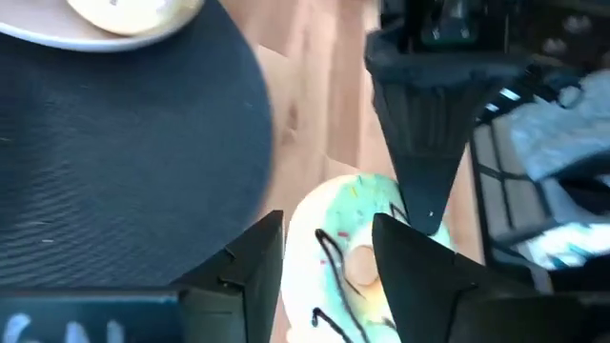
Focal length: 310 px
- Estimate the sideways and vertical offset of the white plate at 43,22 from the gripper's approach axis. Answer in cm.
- Left: 19.2 cm; up: 8.2 cm.
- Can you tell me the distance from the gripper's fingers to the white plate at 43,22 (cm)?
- Approximately 25.0 cm.
